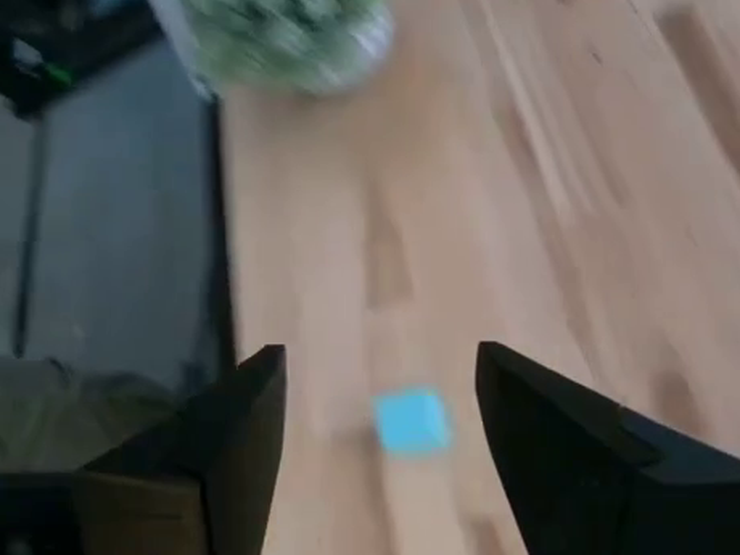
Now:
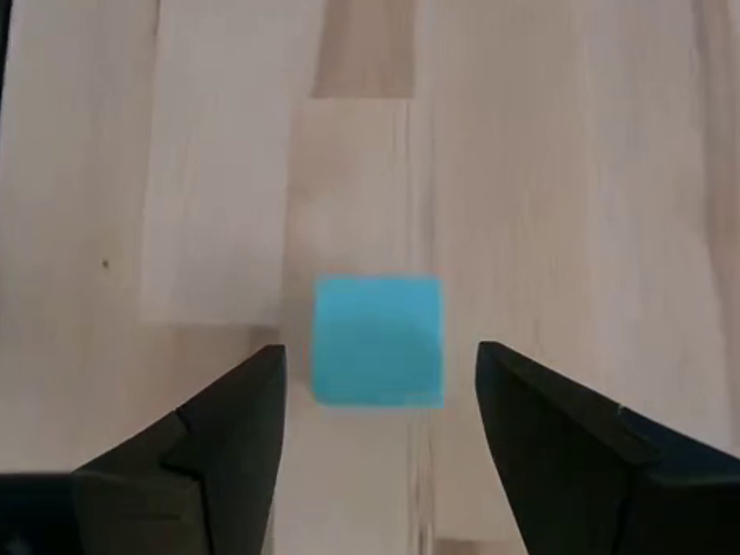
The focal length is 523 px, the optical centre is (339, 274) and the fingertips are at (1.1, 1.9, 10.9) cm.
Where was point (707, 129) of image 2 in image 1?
[560, 286]
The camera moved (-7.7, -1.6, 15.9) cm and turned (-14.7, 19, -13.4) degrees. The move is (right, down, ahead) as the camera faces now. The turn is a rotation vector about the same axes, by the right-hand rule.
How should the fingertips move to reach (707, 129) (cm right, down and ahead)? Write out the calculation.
Match in image 1: (560, 286)
Lens distortion: small
With the camera's turn undone = (560, 286) rotated by (14.7, -19, 13.4) degrees = (385, 183)
Disparity in x = 385 - 707 = -322 px
Pixels from centre = 385 - 339 = 46 px
Depth = (focal length * move right - pixels from centre * move ahead) / disparity = (523 * (-7.7) - 46 * 15.9) / (-322) = (-4027.1 - 731.4) / (-322) = -4758.5 / (-322) = 14.8 cm
Right of the camera = (x - centre x) * depth / focal length = (707 - 339) * 14.8 / 523 = 10.4 cm
Down from the camera = (y - centre y) * depth / focal length = (129 - 274) * 14.8 / 523 = -4.1 cm
From the fingertips = (right, down, depth) - fingertips = (10.4, -4.1, 14.8) - (1.1, 1.9, 10.9) = (9.3, -6.0, 3.9) cm
Between the fingers? no
